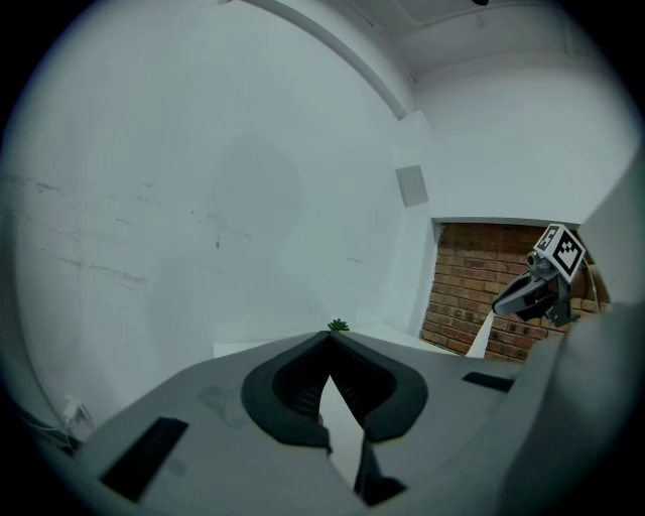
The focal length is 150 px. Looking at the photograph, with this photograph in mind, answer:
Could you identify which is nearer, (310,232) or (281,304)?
(281,304)

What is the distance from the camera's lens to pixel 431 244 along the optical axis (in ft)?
2.53

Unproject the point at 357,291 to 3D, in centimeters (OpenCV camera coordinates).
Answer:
(13.6, 13.8, 61.9)

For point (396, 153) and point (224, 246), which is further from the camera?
point (396, 153)

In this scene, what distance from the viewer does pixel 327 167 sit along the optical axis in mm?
470

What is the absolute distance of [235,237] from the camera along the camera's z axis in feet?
1.08

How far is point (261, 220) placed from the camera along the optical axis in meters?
0.36

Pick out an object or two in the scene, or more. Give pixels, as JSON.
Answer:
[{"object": "wipe", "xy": [480, 339]}]

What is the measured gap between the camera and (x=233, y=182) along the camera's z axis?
1.015ft

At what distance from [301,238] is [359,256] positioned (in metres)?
0.27

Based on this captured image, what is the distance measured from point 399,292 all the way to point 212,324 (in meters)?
0.82

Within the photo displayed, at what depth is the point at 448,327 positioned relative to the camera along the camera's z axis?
2.199 ft

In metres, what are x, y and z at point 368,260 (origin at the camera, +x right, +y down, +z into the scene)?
(0.189, 0.008, 0.644)

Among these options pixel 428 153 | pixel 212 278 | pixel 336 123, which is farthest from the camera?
pixel 428 153

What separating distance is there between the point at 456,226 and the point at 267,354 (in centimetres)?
108.3

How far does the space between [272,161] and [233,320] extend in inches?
17.01

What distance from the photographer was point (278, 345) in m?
0.08

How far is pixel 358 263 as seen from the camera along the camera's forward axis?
606mm
